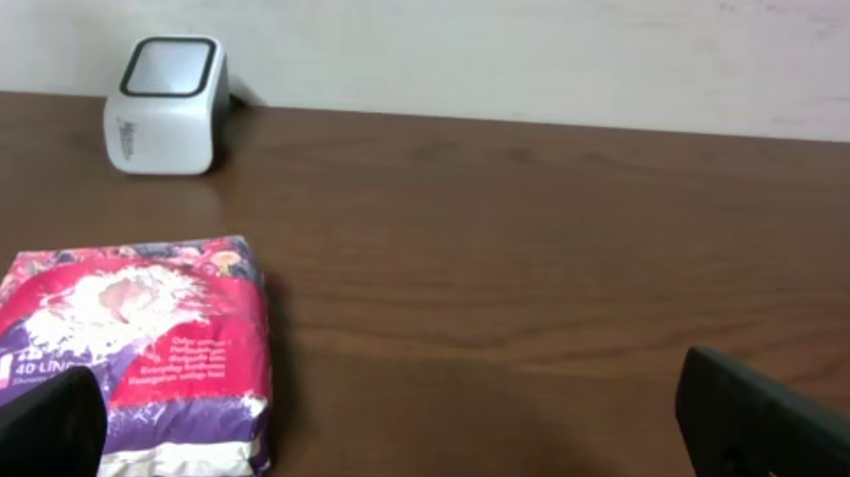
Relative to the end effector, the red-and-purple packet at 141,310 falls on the left.
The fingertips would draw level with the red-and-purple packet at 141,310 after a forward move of 5.5 in.
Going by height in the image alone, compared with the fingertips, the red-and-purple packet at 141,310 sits higher.
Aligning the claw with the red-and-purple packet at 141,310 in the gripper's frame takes 4.2 in to the left and 3.1 in down.
